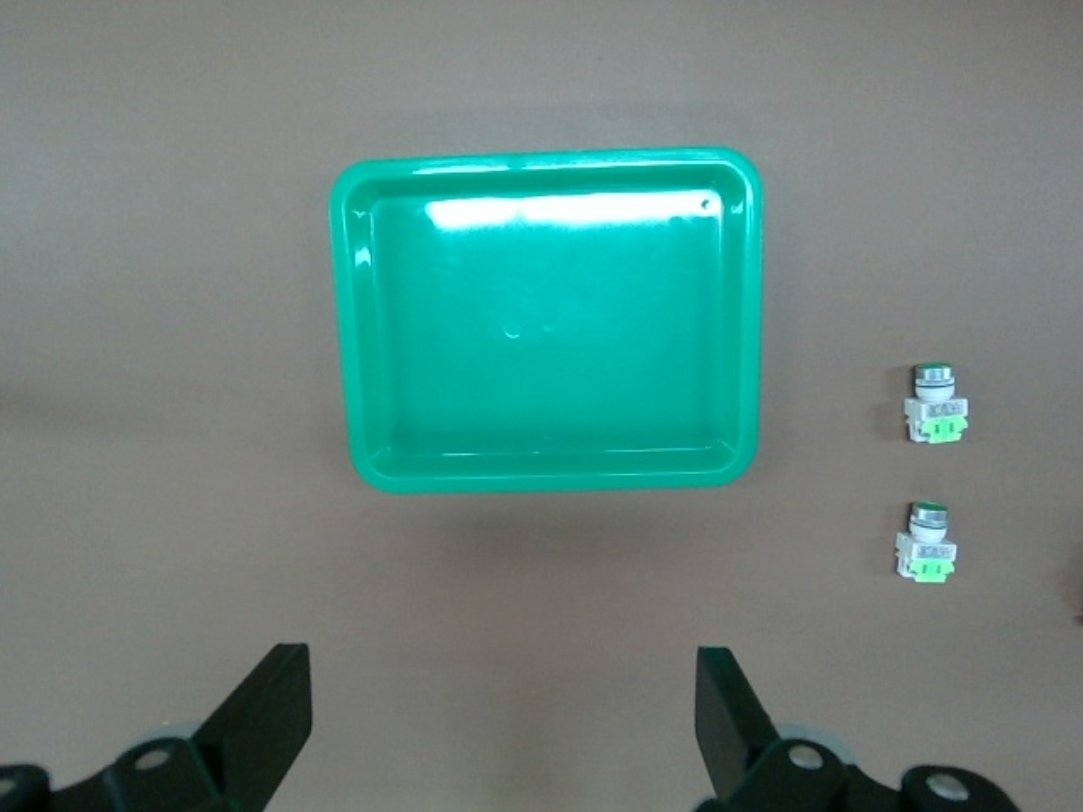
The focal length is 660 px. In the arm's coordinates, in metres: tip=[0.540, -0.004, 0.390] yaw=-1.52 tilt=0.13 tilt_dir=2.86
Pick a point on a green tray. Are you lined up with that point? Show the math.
Green tray: at (550, 312)
Spot straight below the gripper: (554, 389)
Error right in the image ≈ -0.002 m
Error up in the image ≈ 0.064 m
Image right, in the arm's axes = (cos(yaw), sin(yaw)) = (cos(-1.52), sin(-1.52)) = (0.051, -0.999)
Image up, in the arm's axes = (-sin(yaw), cos(yaw)) = (0.999, 0.051)
Move = error right × image right + error up × image up = -0.002 × (0.051, -0.999) + 0.064 × (0.999, 0.051) = (0.064, 0.005) m
Target = tip + move = (0.540, -0.004) + (0.064, 0.005) = (0.604, 0.001) m
Distance to move = √(0.064² + 0.005²) = 0.064 m
Lined up (within 0.02 m)? 0.064 ≥ 0.02, so no
